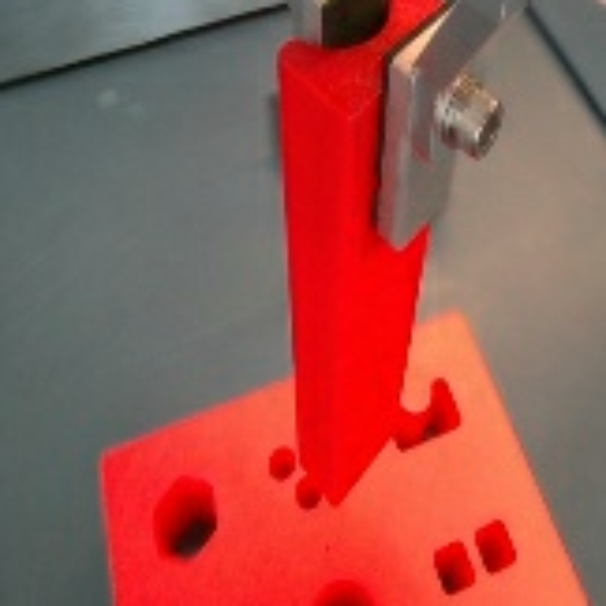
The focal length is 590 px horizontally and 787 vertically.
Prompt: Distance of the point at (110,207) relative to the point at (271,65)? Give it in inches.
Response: 7.3 inches

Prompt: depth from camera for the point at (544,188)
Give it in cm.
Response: 48.5 centimetres

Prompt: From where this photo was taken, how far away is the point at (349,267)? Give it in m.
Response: 0.144 metres

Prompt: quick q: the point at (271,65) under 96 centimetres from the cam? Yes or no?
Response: yes

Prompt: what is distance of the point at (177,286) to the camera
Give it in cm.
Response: 44.9 centimetres

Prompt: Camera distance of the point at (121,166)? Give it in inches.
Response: 19.9 inches

